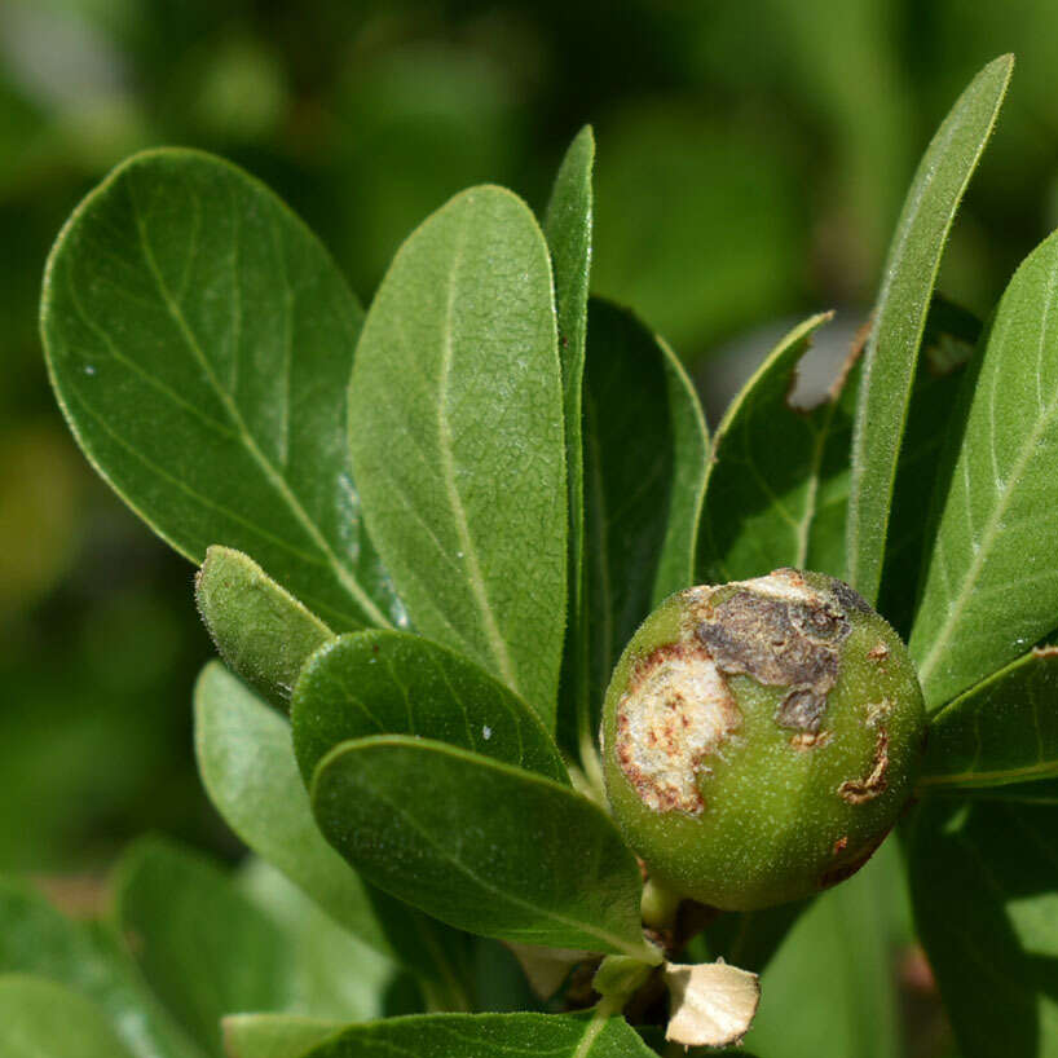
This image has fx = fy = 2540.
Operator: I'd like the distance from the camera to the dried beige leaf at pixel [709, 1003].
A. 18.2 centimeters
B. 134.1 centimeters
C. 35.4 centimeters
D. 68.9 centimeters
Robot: A.
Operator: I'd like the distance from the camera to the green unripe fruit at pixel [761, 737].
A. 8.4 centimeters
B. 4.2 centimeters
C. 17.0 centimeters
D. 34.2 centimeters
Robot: C.
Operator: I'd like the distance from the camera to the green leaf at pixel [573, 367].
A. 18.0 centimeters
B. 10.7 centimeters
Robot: A.
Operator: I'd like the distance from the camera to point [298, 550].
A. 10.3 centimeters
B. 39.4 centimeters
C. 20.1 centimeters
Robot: C.
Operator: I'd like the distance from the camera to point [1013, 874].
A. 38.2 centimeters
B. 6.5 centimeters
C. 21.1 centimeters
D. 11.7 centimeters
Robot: C.
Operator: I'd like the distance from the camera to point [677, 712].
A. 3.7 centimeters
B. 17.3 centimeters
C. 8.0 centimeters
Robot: B.
